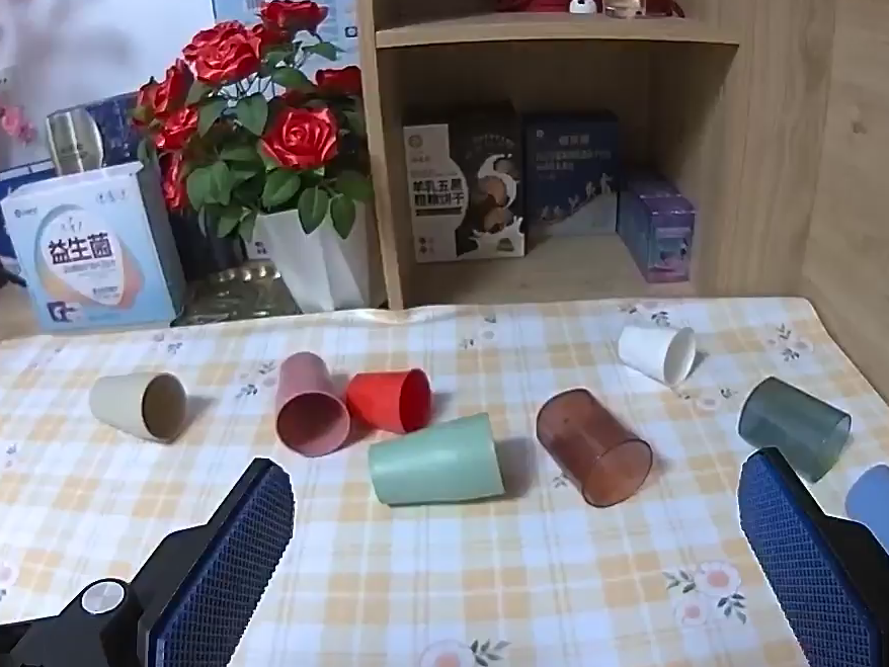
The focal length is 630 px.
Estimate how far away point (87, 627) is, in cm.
6.2
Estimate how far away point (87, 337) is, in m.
0.762
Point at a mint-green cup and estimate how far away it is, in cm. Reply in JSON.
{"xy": [438, 464], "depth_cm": 48.7}
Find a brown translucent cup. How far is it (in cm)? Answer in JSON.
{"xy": [596, 450], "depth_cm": 48.4}
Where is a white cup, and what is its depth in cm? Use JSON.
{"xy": [663, 354], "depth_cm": 62.5}
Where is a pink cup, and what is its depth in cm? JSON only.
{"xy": [315, 423], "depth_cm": 58.9}
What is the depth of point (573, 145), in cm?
97.3
